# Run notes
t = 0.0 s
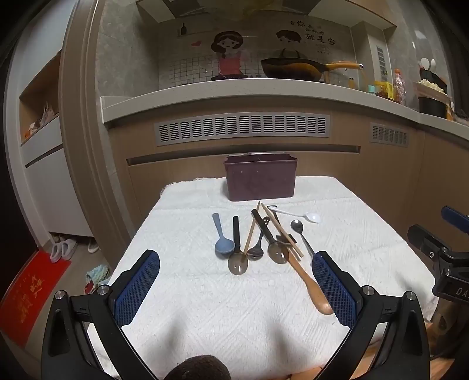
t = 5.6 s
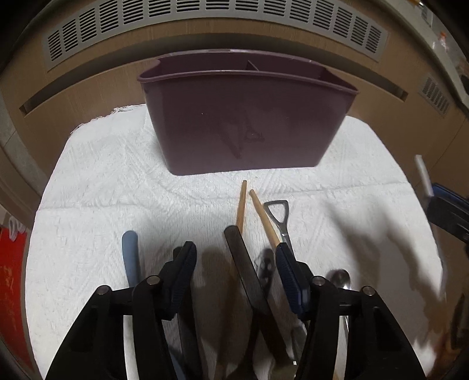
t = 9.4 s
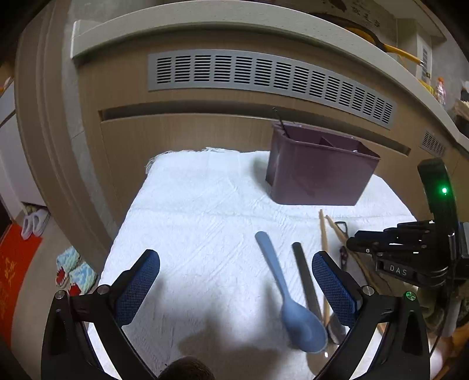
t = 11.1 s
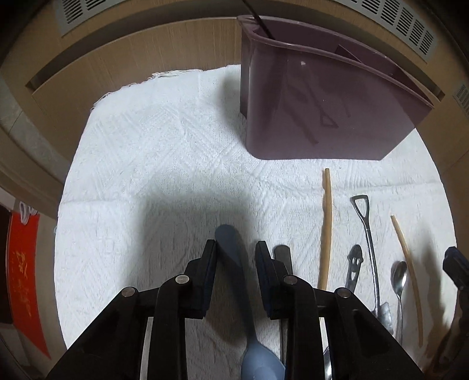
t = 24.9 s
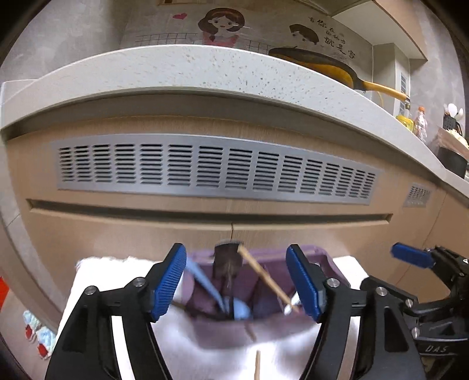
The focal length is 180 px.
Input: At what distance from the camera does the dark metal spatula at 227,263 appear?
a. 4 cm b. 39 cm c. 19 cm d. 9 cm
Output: c.
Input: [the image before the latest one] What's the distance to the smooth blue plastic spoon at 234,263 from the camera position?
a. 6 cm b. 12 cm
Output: b.
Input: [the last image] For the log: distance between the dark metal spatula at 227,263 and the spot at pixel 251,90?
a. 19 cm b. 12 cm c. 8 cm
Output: a.
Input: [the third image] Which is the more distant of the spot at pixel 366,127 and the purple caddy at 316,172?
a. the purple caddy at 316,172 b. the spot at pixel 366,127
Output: b.
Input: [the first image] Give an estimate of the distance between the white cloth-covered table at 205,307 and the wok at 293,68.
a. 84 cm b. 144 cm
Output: a.
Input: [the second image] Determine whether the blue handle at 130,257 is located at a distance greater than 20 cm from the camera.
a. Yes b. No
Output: b.
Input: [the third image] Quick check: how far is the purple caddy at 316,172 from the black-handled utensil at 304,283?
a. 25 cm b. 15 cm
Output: b.
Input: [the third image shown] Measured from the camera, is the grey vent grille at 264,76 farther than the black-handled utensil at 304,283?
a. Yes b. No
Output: a.
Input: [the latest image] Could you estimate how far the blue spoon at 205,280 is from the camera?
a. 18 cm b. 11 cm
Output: a.
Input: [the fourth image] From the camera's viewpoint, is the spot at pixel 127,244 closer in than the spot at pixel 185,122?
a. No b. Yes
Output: b.
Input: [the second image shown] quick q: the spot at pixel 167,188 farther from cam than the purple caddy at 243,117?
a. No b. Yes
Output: b.
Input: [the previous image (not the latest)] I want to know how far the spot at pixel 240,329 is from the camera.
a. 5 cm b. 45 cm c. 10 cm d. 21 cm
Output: c.
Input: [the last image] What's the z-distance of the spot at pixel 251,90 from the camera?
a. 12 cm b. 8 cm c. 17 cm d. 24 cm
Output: c.
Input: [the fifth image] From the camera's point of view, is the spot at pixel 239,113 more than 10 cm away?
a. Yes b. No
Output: a.
